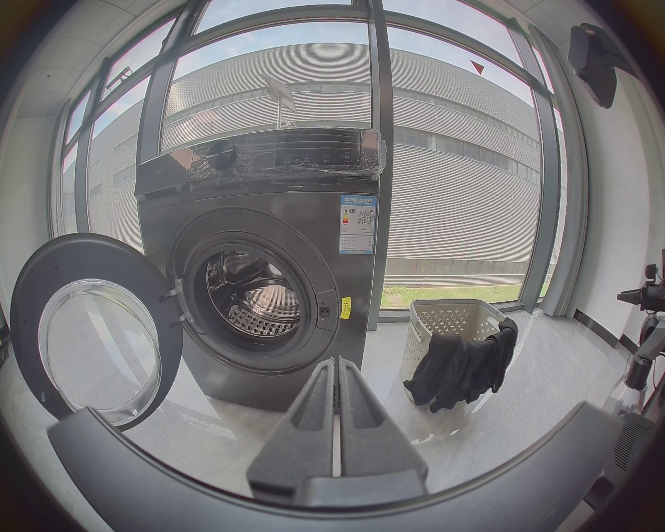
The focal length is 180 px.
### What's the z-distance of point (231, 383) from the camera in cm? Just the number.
47.4

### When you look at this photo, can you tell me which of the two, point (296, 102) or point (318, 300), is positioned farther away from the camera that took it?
point (296, 102)

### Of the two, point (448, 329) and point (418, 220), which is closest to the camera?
point (448, 329)

